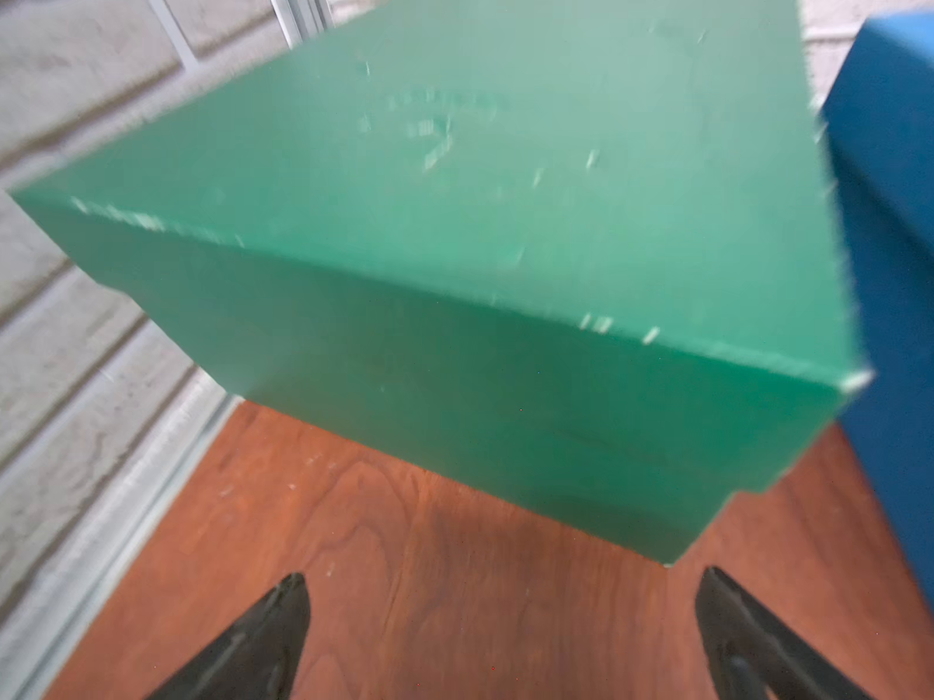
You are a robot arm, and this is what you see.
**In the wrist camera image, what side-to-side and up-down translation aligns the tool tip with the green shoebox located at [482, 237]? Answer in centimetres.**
left 0.6 and up 7.0

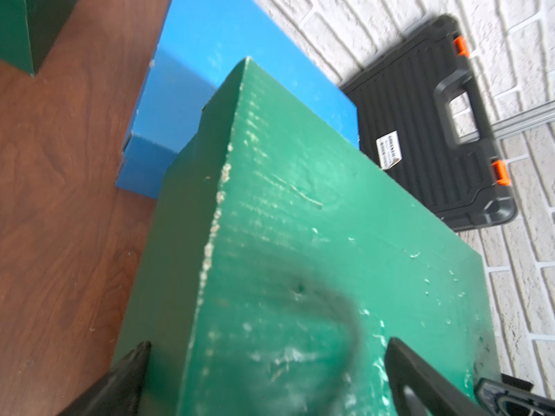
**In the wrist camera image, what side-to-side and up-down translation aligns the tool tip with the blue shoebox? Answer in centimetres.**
left 6.5 and up 13.8

